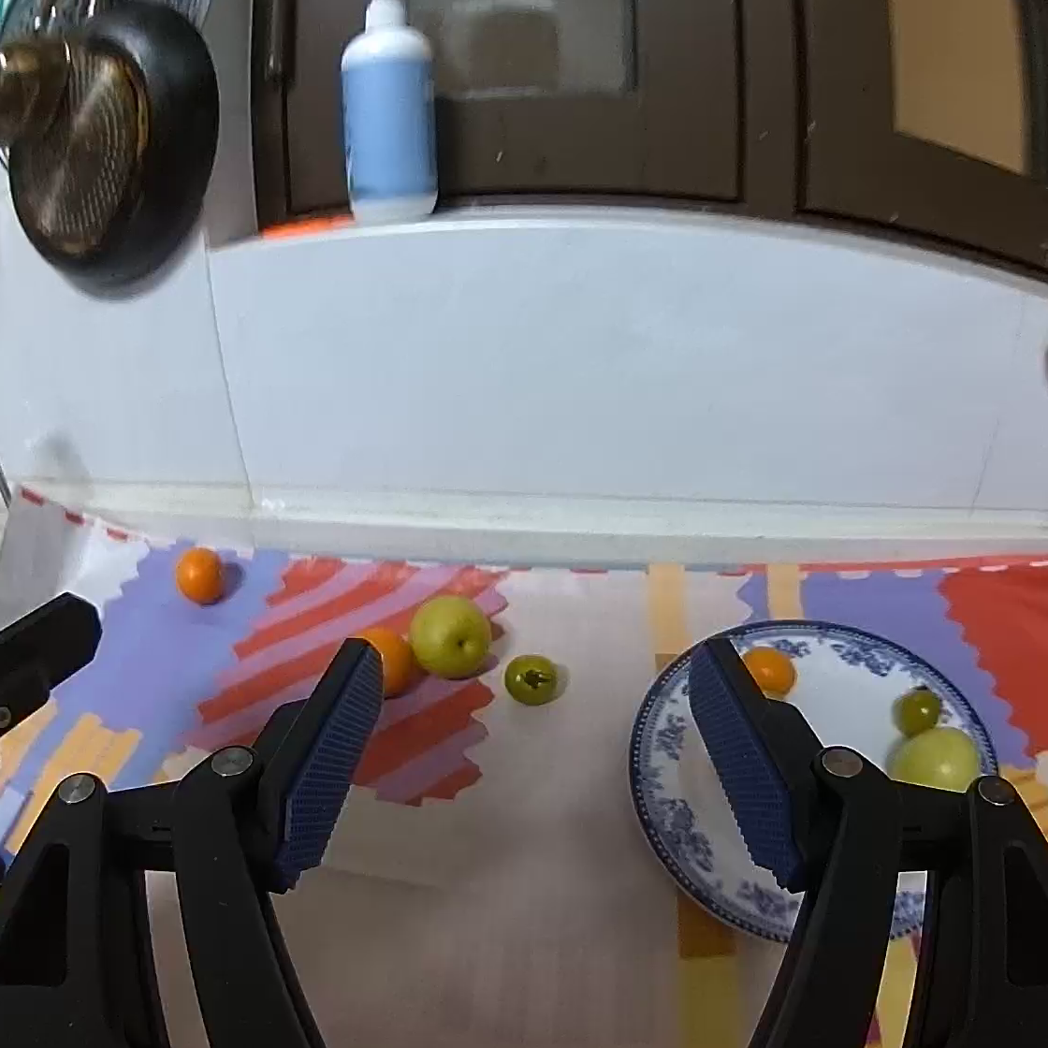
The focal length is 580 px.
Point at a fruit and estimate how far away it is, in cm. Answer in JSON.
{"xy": [452, 630], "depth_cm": 31.2}
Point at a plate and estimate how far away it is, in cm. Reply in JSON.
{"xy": [852, 676], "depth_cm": 30.7}
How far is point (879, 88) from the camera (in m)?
0.289
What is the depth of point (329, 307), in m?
0.345
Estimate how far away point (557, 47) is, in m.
0.318
